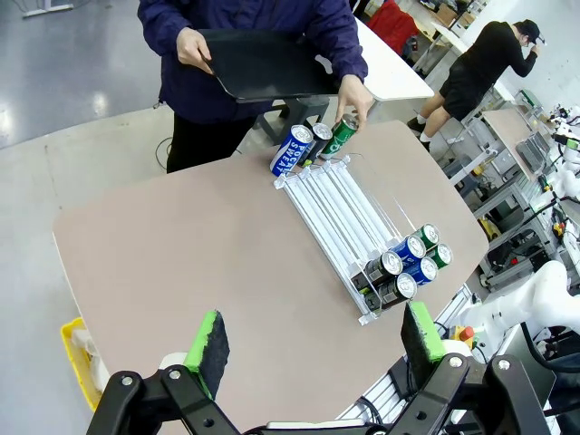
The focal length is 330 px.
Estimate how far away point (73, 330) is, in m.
1.033
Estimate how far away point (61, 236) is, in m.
0.500
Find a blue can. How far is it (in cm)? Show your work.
Position in the image: (411, 249)
Endpoints: (403, 240), (418, 261)
Apparent span = √((418 - 403)² + (261 - 240)²) = 26 px
Actual span ≈ 5.3 cm
Depth = focal length · actual span / apparent span = 330 · 5.3 / 26 = 67.3 cm
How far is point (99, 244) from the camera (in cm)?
52.9
